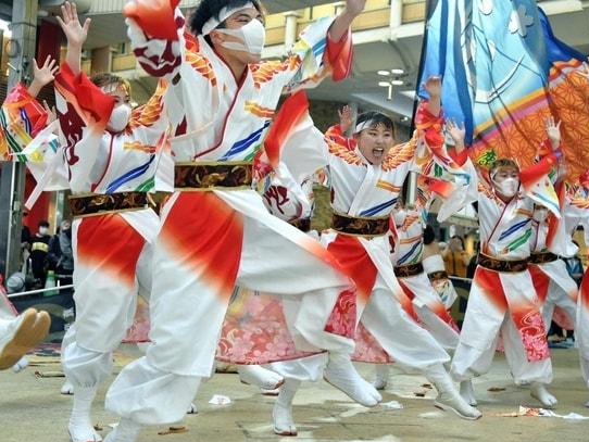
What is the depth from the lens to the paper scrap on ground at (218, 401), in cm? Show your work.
Opposite edges: (208, 401), (231, 402)
True size parallel to the image plane ≈ 13.7 cm
Size in pixels = √((231 - 208)² + (402 - 401)²) = 23 px
Focal length ≈ 890 px
Depth = focal length × true size / size in pixels = 890 × 13.7 / 23 = 530.1 cm
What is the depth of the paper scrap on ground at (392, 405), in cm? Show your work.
Opposite edges: (381, 405), (402, 405)
True size parallel to the image plane ≈ 13.1 cm
Size in pixels = 402 - 381 = 21 px
Depth = focal length × true size / size in pixels = 890 × 13.1 / 21 = 555.2 cm
